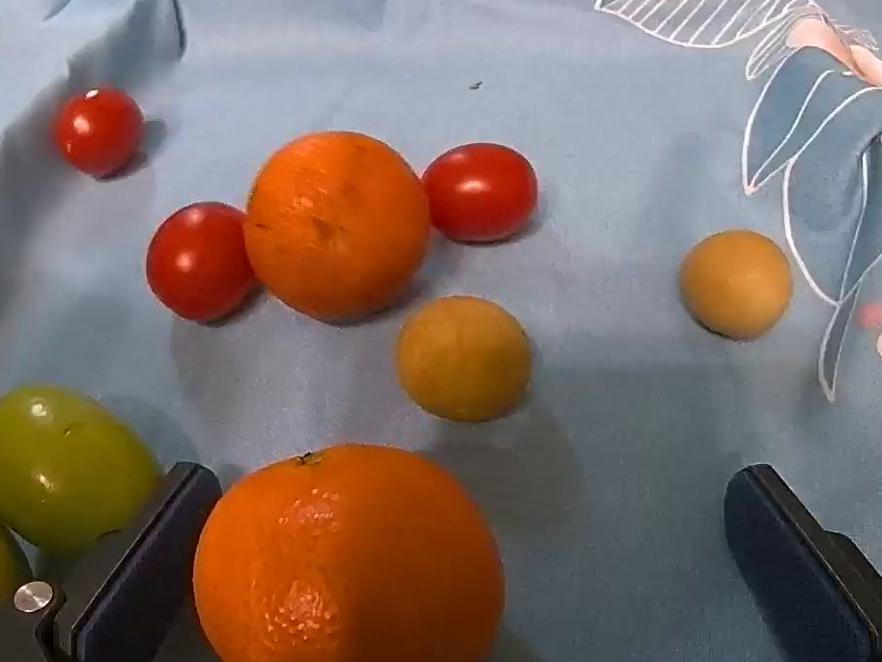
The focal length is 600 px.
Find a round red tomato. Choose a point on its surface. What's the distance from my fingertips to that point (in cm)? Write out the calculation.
Where the fingertips would meet: pixel (483, 461), depth ≈ 12.9 cm
Round red tomato: pixel (483, 190), depth ≈ 14.6 cm
Forward = object depth − fingertip depth = 14.6 − 12.9 = 1.7 cm
Right of the fingertips ≈ 0.0 cm
Down from the fingertips ≈ -6.3 cm
Straight-line distance = √(forward² + right² + down²) = √(1.7² + 0.0² + (-6.3)²) = 6.5 cm
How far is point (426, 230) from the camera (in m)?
0.133
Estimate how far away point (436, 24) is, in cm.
21.7
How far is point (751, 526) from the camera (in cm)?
9.3
